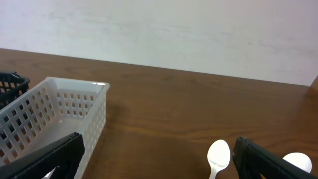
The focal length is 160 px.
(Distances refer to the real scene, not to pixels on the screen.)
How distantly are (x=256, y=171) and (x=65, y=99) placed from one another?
0.334 meters

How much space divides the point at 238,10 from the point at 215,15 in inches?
2.72

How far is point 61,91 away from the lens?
309 mm

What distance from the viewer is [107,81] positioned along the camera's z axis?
0.491 metres

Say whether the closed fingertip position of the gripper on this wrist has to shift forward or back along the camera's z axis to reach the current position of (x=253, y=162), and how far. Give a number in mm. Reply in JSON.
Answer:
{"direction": "back", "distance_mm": 18}

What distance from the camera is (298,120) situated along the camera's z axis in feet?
1.372

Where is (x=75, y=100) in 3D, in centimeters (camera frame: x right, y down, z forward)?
(-16.1, 2.4, 31.7)

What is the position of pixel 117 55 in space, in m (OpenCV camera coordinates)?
(-0.147, -0.124, 0.591)

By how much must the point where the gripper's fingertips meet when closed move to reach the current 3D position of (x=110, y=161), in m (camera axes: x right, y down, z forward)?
(-0.078, 0.086, 0.174)

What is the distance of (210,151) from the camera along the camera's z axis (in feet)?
0.957

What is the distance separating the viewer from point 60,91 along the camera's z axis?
0.309m

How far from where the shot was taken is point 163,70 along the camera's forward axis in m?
0.596

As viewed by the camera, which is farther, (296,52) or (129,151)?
(296,52)

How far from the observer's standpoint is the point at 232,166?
0.282 metres

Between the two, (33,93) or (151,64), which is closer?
(33,93)

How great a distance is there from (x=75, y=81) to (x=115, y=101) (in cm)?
13.0

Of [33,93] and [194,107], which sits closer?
[33,93]

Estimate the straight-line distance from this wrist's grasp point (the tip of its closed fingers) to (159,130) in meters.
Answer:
0.251

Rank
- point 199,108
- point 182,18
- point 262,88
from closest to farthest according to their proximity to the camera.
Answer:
point 199,108 → point 182,18 → point 262,88

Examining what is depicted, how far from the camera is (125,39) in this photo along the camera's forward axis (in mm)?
559

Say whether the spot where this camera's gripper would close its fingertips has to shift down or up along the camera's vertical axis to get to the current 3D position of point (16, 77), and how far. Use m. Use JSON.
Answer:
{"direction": "up", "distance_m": 0.056}

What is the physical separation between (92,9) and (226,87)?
0.506 meters

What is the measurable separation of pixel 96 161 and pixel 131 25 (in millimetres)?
425

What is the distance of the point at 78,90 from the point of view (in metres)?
0.305

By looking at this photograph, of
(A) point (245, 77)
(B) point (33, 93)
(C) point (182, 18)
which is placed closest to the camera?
(B) point (33, 93)

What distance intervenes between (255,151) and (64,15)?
2.107 ft

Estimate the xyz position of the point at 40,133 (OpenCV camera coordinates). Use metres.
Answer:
(-0.215, 0.082, 0.293)
